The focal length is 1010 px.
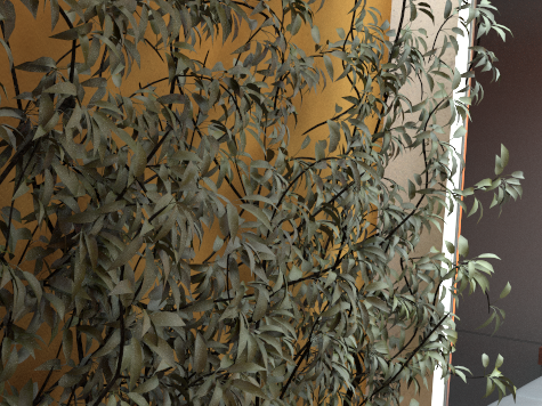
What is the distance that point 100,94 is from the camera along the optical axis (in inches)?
77.9

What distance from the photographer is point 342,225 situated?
2.86 metres

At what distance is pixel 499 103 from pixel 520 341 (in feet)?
5.08

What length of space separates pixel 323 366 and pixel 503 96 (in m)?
4.72

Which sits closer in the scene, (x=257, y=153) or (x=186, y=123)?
(x=186, y=123)

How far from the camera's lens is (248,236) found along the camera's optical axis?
248cm

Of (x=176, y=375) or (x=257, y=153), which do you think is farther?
(x=257, y=153)

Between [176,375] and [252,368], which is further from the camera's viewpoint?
[252,368]

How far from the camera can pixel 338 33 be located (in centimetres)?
300

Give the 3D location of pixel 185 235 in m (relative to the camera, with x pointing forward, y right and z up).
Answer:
(1.67, -0.14, -0.05)

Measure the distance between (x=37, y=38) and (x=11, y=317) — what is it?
2.31ft

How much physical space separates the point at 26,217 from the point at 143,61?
75 cm

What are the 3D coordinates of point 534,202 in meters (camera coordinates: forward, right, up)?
(6.64, 1.68, 0.01)

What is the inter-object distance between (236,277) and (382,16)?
6.07 ft

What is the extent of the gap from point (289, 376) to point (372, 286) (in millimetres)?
304

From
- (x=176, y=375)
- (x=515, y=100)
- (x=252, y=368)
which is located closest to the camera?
(x=176, y=375)

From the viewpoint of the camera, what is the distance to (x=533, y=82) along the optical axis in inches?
261

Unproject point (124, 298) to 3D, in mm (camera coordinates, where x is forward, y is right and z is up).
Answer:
(1675, -243, -159)

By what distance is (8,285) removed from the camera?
6.94 feet

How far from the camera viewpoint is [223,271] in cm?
235

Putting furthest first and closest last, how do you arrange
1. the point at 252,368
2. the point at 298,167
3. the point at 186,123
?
the point at 298,167, the point at 186,123, the point at 252,368

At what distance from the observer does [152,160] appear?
208cm

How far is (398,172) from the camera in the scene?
3.65m
